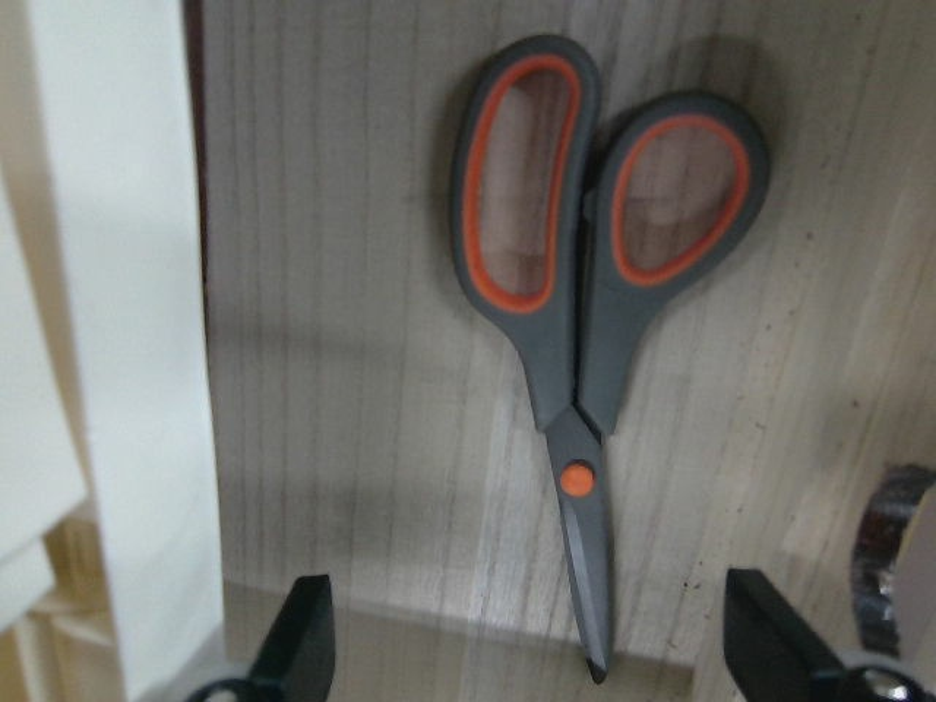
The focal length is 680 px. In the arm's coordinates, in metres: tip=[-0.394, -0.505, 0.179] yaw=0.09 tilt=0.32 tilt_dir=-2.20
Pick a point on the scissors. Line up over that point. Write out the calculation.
Scissors: at (569, 394)
Spot straight below the gripper: (549, 476)
Offset right in the picture ≈ 0.005 m
Offset up in the picture ≈ 0.028 m
Picture right, in the arm's axes = (cos(yaw), sin(yaw)) = (cos(0.09), sin(0.09)) = (0.996, 0.090)
Picture up, in the arm's axes = (-sin(yaw), cos(yaw)) = (-0.090, 0.996)
Move = offset right · picture right + offset up · picture up = 0.005 · (0.996, 0.090) + 0.028 · (-0.090, 0.996) = (0.002, 0.028) m
New position = tip + move = (-0.394, -0.505) + (0.002, 0.028) = (-0.392, -0.477) m
Length of the move = √(0.002² + 0.028²) = 0.028 m
Lined up before the move (within 0.02 m)? 0.028 ≥ 0.02, so no
